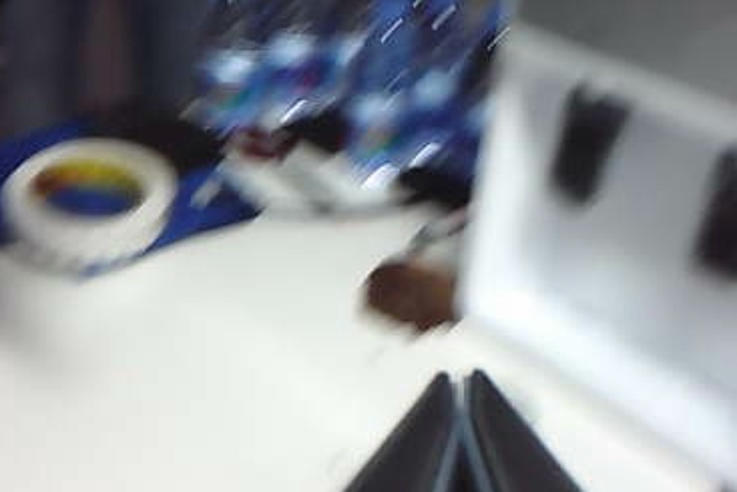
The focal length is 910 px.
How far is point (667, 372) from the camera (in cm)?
61.5
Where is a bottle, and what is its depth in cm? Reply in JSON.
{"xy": [384, 67], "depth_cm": 82.6}
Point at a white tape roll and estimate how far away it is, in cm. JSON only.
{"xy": [63, 239], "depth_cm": 64.4}
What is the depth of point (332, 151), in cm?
89.8
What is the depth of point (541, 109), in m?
0.59
